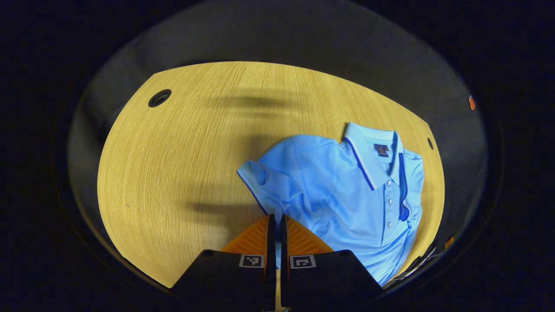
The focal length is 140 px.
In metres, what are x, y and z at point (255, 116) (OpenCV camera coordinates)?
(-0.032, -0.072, 0.197)

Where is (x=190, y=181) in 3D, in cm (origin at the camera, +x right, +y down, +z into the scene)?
(-10.8, 3.2, 14.8)

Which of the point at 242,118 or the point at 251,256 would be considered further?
the point at 242,118

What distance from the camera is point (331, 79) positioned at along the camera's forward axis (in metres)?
0.270

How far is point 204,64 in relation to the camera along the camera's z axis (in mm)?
238

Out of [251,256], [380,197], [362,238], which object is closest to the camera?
[251,256]

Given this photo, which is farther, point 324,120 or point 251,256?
point 324,120

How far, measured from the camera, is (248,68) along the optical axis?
0.243 meters

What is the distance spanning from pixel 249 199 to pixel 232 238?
0.059m

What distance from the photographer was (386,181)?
0.182 metres

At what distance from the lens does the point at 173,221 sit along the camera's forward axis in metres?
0.123

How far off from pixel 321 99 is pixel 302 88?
0.151 feet

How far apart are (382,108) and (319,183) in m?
0.311

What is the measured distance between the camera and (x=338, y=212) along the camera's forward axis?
6.24 inches

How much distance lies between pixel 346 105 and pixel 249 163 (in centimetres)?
23.5

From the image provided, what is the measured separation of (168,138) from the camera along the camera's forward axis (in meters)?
0.163

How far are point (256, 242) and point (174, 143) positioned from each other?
0.180 m

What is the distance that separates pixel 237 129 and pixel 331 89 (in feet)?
0.753

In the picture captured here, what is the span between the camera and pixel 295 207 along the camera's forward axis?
15.2 cm

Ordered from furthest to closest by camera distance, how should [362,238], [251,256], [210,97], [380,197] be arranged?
[210,97]
[380,197]
[362,238]
[251,256]

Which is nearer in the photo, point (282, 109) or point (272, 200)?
point (272, 200)

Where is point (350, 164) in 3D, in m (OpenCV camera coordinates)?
(0.112, 0.010, 0.188)

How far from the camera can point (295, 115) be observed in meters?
0.209
